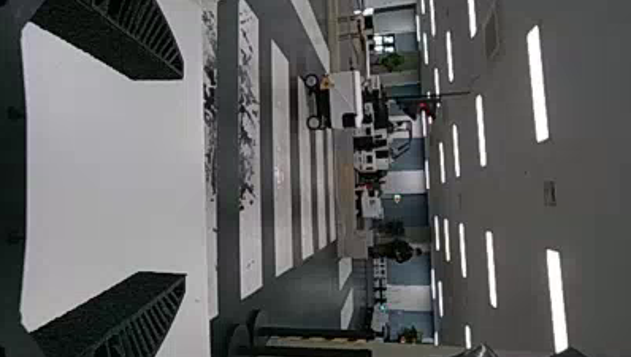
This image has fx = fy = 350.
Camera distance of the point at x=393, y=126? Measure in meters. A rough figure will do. 10.81 meters
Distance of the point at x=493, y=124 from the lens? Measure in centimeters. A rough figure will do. 538 centimeters
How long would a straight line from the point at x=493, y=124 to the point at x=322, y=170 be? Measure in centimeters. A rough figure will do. 278 centimeters
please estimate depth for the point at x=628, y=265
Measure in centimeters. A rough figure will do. 246 centimeters
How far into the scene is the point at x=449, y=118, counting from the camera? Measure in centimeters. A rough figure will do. 899 centimeters
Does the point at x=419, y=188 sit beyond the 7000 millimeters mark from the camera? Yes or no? yes
